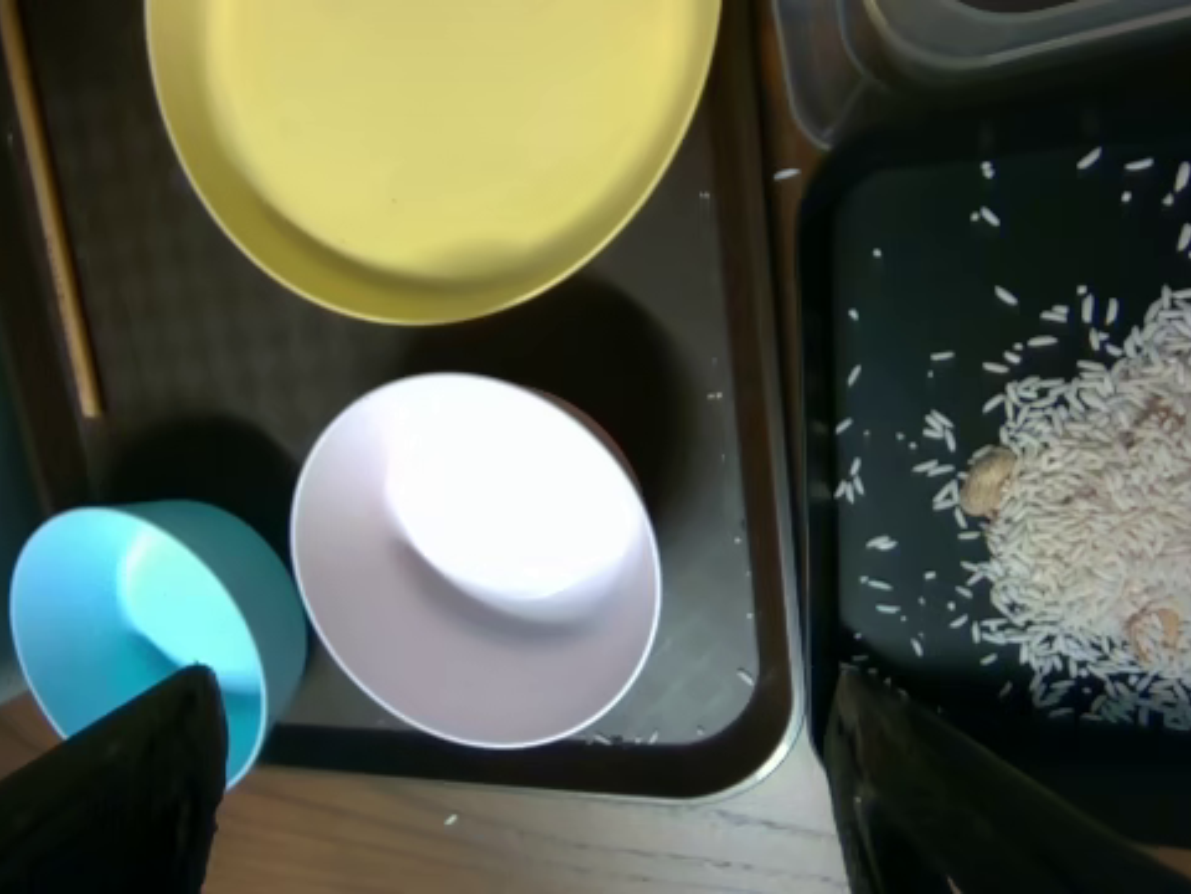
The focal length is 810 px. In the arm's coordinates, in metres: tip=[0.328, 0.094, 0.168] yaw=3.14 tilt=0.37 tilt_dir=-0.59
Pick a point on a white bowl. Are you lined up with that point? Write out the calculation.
White bowl: pixel (477, 567)
Going straight down, the gripper lands at: (690, 437)
Gap right in the picture ≈ -0.074 m
Gap up in the picture ≈ -0.054 m
Picture right, in the arm's axes = (cos(yaw), sin(yaw)) = (cos(3.14), sin(3.14)) = (-1.000, 0.002)
Picture up, in the arm's axes = (-sin(yaw), cos(yaw)) = (-0.002, -1.000)
Move = gap right · picture right + gap up · picture up = -0.074 · (-1.000, 0.002) + (-0.054) · (-0.002, -1.000) = (0.074, 0.054) m
Target = tip + move = (0.328, 0.094) + (0.074, 0.054) = (0.402, 0.148) m
Length of the move = √(0.074² + 0.054²) = 0.092 m
Lined up (within 0.02 m)? 0.092 ≥ 0.02, so no
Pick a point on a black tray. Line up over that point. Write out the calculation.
Black tray: pixel (1187, 790)
Going straight down, the gripper lands at: (690, 437)
Gap right in the picture ≈ 0.147 m
Gap up in the picture ≈ -0.094 m
Picture right, in the arm's axes = (cos(yaw), sin(yaw)) = (cos(3.14), sin(3.14)) = (-1.000, 0.002)
Picture up, in the arm's axes = (-sin(yaw), cos(yaw)) = (-0.002, -1.000)
Move = gap right · picture right + gap up · picture up = 0.147 · (-1.000, 0.002) + (-0.094) · (-0.002, -1.000) = (-0.147, 0.094) m
Target = tip + move = (0.328, 0.094) + (-0.147, 0.094) = (0.181, 0.188) m
Length of the move = √((-0.147)² + 0.094²) = 0.174 m
Lined up before the move (within 0.02 m)? 0.174 ≥ 0.02, so no
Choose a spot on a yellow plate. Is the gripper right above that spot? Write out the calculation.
Yellow plate: pixel (428, 140)
Going straight down, the gripper lands at: (690, 437)
Gap right in the picture ≈ -0.088 m
Gap up in the picture ≈ 0.093 m
Picture right, in the arm's axes = (cos(yaw), sin(yaw)) = (cos(3.14), sin(3.14)) = (-1.000, 0.002)
Picture up, in the arm's axes = (-sin(yaw), cos(yaw)) = (-0.002, -1.000)
Move = gap right · picture right + gap up · picture up = -0.088 · (-1.000, 0.002) + 0.093 · (-0.002, -1.000) = (0.088, -0.093) m
Target = tip + move = (0.328, 0.094) + (0.088, -0.093) = (0.416, 0.001) m
Length of the move = √(0.088² + (-0.093)²) = 0.128 m
Lined up (within 0.02 m)? 0.128 ≥ 0.02, so no
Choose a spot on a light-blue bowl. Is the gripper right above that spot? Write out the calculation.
Light-blue bowl: pixel (152, 584)
Going straight down, the gripper lands at: (690, 437)
Gap right in the picture ≈ -0.225 m
Gap up in the picture ≈ -0.082 m
Picture right, in the arm's axes = (cos(yaw), sin(yaw)) = (cos(3.14), sin(3.14)) = (-1.000, 0.002)
Picture up, in the arm's axes = (-sin(yaw), cos(yaw)) = (-0.002, -1.000)
Move = gap right · picture right + gap up · picture up = -0.225 · (-1.000, 0.002) + (-0.082) · (-0.002, -1.000) = (0.225, 0.082) m
Target = tip + move = (0.328, 0.094) + (0.225, 0.082) = (0.553, 0.176) m
Length of the move = √(0.225² + 0.082²) = 0.239 m
Lined up (within 0.02 m)? 0.239 ≥ 0.02, so no
